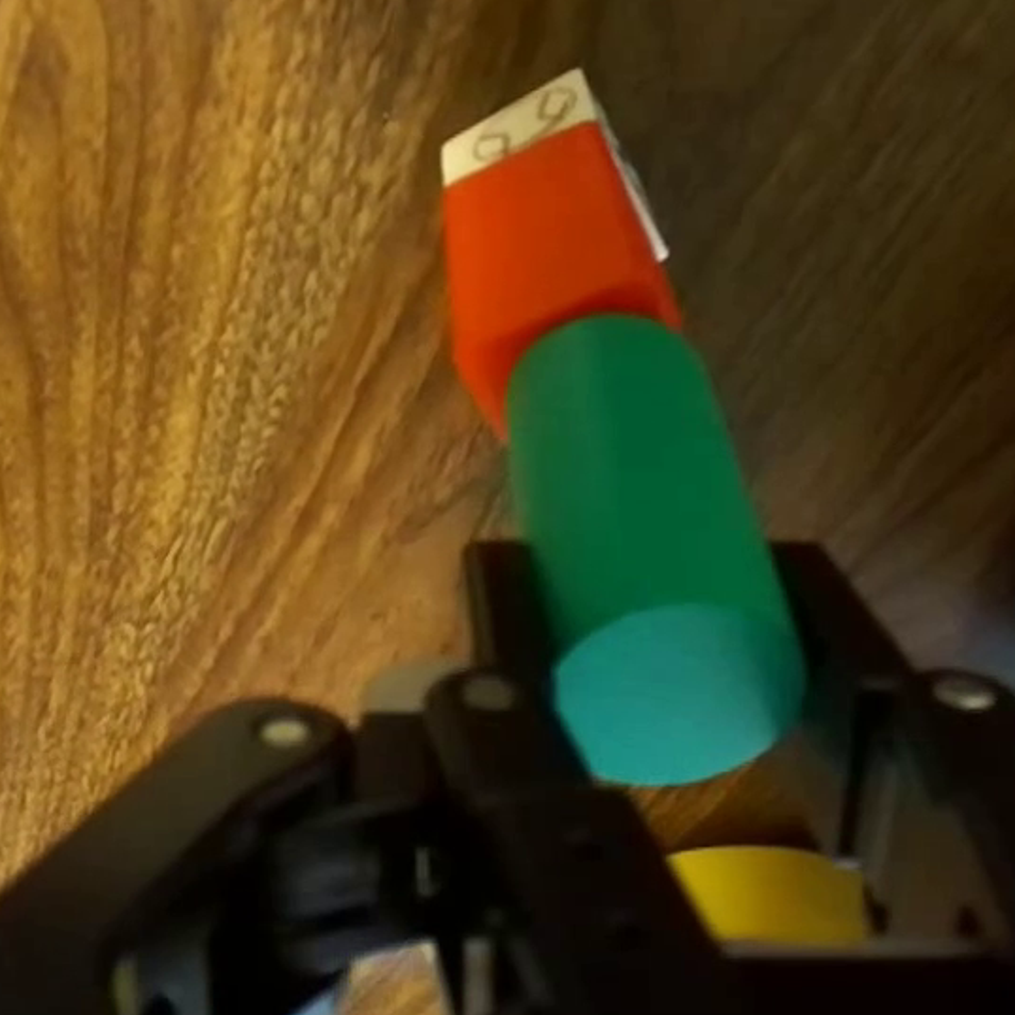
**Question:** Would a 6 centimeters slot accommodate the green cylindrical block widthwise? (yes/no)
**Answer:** yes

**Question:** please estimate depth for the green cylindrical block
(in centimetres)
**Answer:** about 14.0 centimeters

